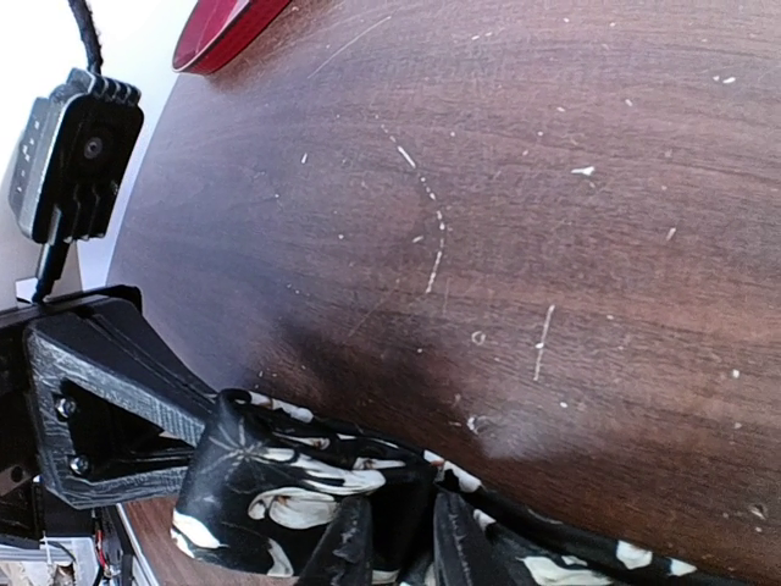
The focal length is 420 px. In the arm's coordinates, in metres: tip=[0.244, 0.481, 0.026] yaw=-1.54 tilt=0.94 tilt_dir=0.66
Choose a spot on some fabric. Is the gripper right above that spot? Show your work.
Fabric: at (277, 475)
Where the gripper would land: (402, 513)
Gap right in the picture ~ -0.011 m
Gap up in the picture ~ 0.012 m
Picture right, in the arm's axes = (cos(yaw), sin(yaw)) = (cos(-1.54), sin(-1.54)) = (0.031, -1.000)
Picture up, in the arm's axes = (-sin(yaw), cos(yaw)) = (1.000, 0.031)
Move = gap right * picture right + gap up * picture up = -0.011 * (0.031, -1.000) + 0.012 * (1.000, 0.031) = (0.012, 0.011) m
Goal = tip + move = (0.244, 0.481) + (0.012, 0.011) = (0.256, 0.492) m
Length of the move = sqrt(0.012**2 + 0.011**2) = 0.016 m
Lined up (within 0.02 m)? 0.016 < 0.02, so yes
